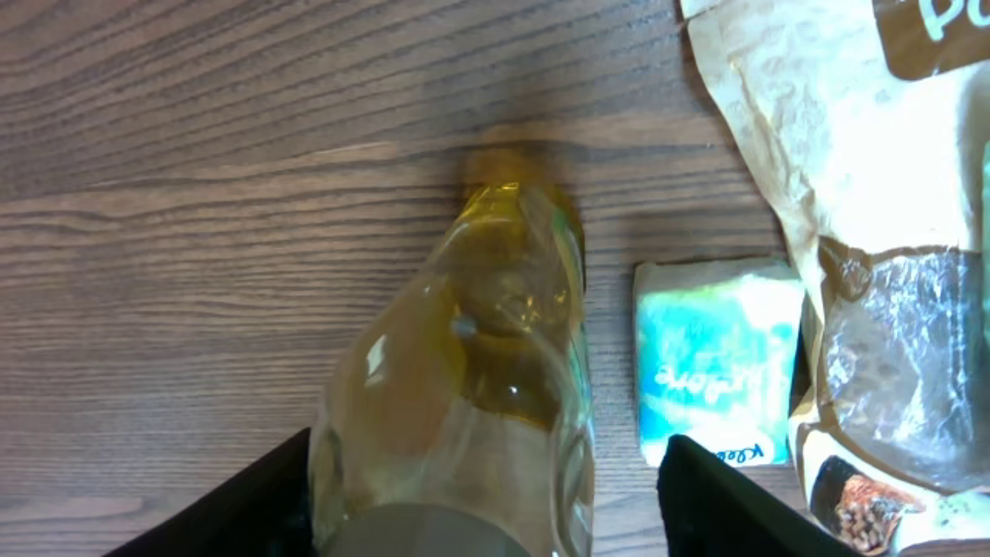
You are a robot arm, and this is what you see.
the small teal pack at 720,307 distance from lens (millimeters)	158
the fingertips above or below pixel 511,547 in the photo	above
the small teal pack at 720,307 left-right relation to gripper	right
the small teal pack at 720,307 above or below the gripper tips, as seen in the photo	above
